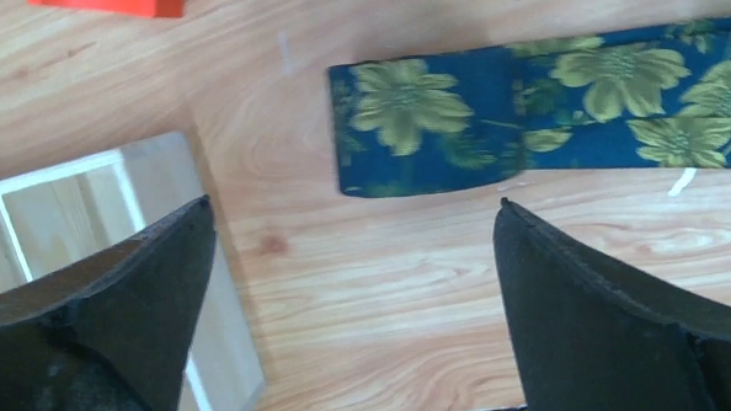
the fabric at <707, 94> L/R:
right
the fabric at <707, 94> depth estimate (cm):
21.1
